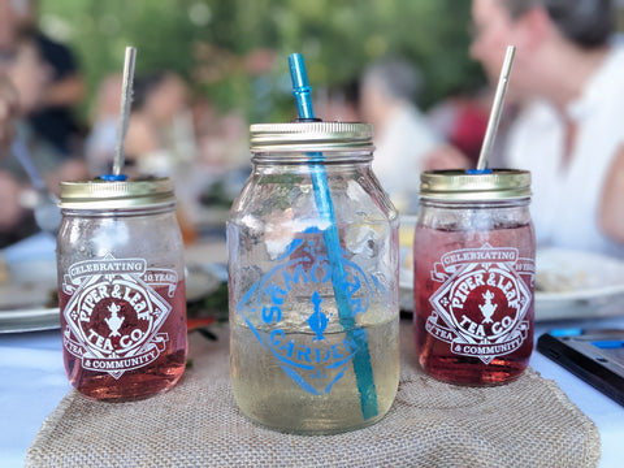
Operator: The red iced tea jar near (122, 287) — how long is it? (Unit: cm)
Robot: ~13.3 centimetres.
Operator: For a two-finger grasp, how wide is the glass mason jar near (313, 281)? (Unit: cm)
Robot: ~9.5 centimetres.
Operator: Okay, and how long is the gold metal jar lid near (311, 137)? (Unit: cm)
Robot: ~6.8 centimetres.
